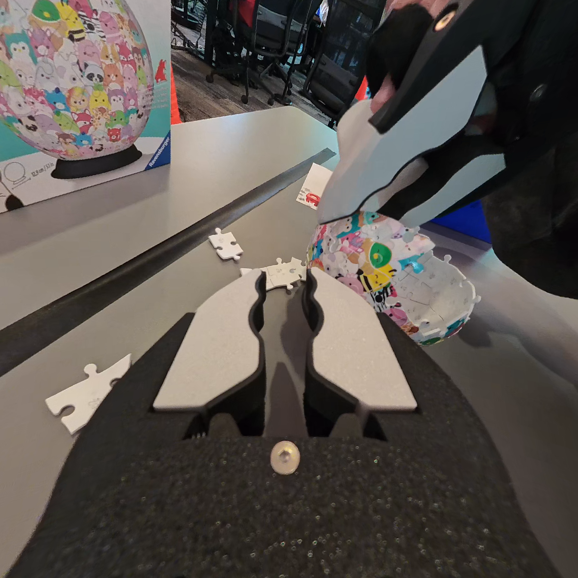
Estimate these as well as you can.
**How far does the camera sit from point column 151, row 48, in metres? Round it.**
0.20m

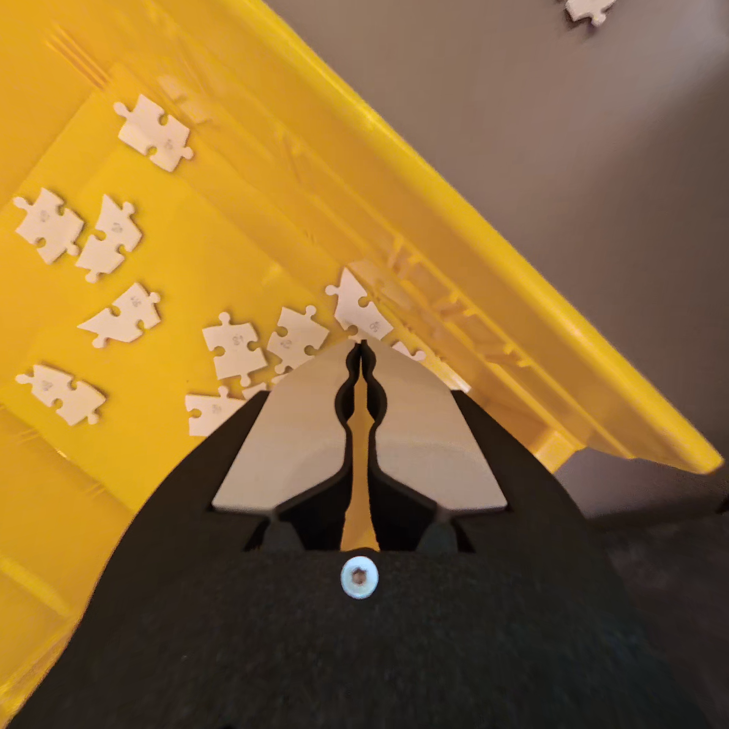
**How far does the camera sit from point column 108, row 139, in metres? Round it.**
0.16m

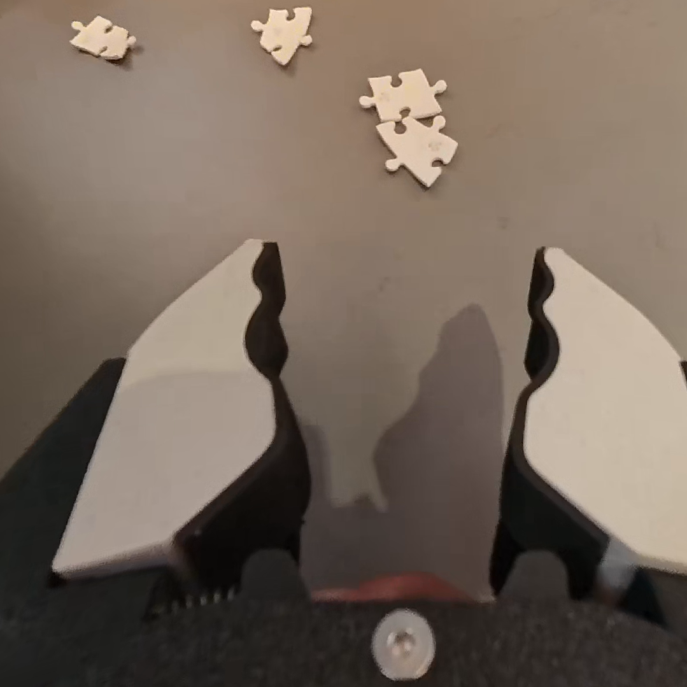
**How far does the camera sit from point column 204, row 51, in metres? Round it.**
0.27m

